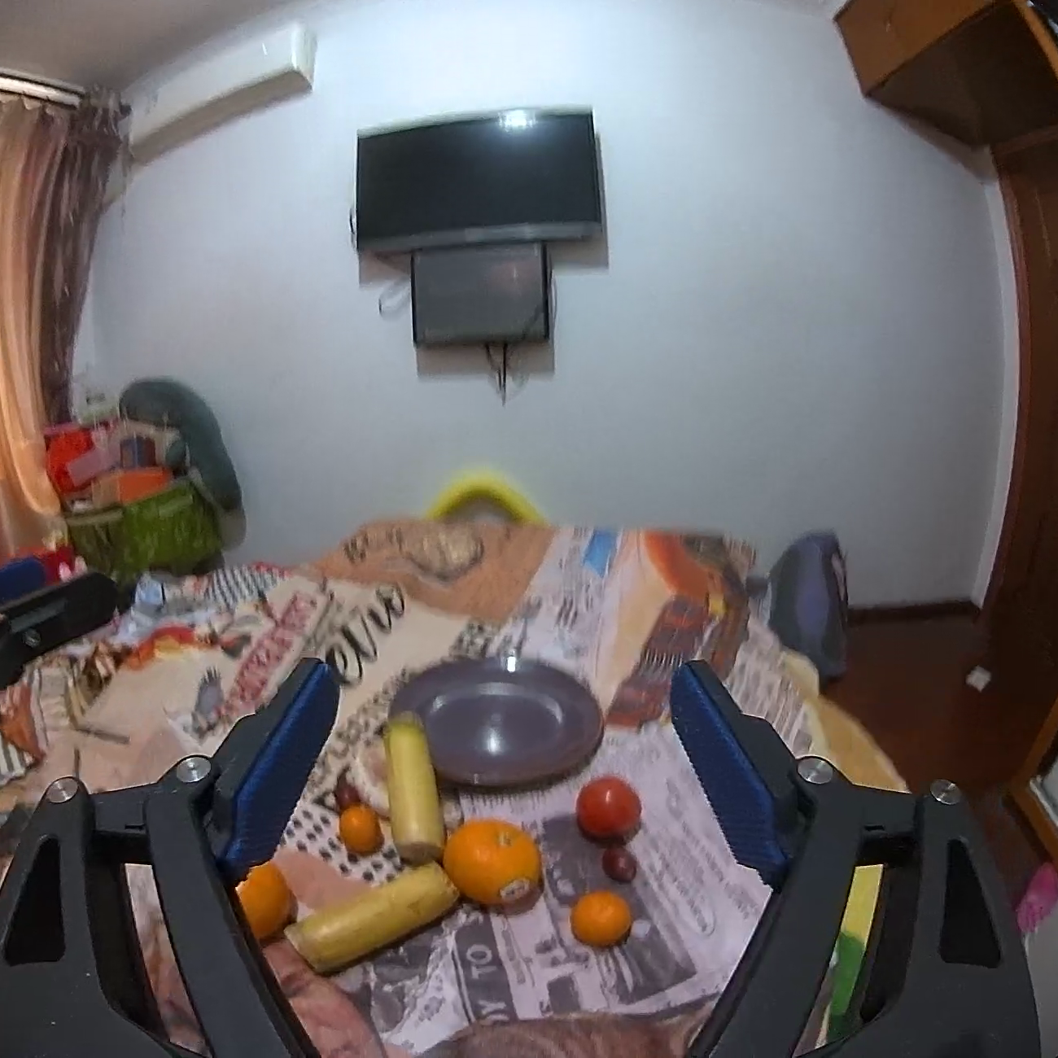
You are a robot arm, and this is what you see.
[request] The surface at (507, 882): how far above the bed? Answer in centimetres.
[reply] 3.4
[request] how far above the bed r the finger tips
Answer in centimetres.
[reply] 23.3
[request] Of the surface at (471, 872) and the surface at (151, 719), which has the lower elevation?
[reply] surface at (151, 719)
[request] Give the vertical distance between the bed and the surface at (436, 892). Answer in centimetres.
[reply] 2.9
